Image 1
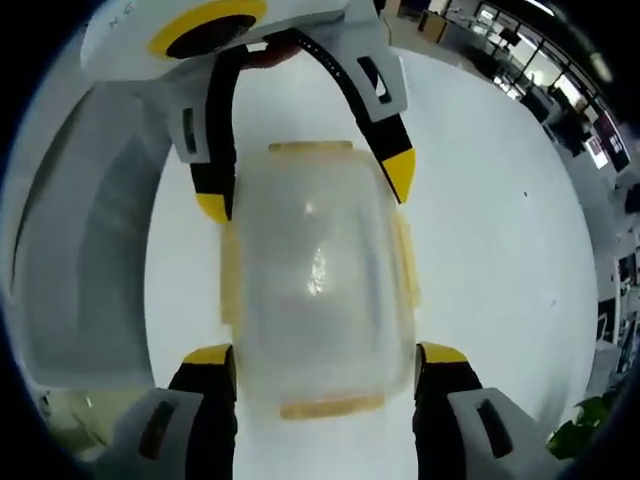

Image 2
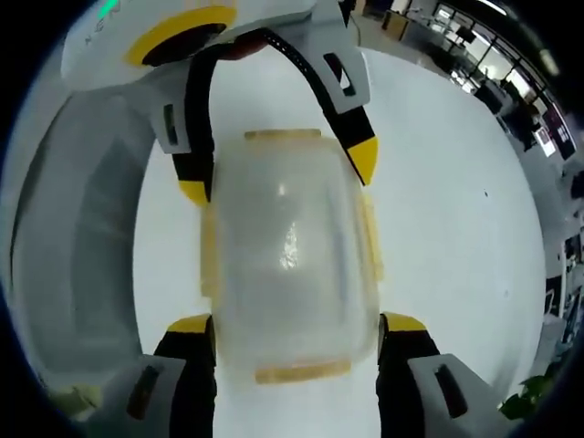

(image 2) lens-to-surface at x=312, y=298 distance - 14.7 centimeters
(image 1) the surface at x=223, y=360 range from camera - 8.0 centimeters
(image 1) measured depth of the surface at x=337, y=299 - 15.4 centimeters
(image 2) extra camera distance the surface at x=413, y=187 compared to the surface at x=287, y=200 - 5.5 centimeters
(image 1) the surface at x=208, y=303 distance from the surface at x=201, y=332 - 3.0 centimeters
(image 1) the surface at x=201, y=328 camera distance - 16.3 centimeters
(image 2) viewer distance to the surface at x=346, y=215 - 16.9 centimeters
